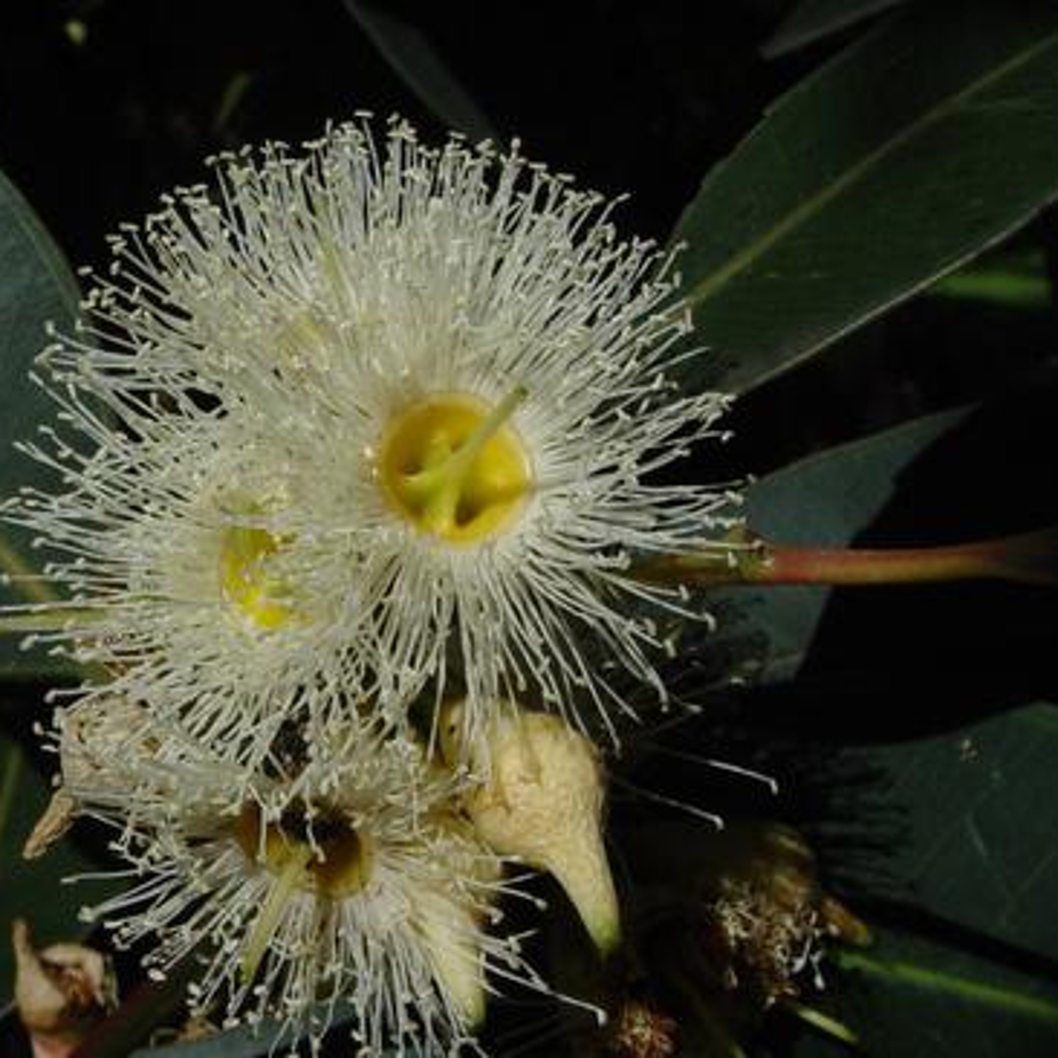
Q1. width of the eucalyptus flower located at (411, 411)?
A1. Around 39mm

Q2. depth of the eucalyptus flower located at (411, 411)
A2. Around 157mm

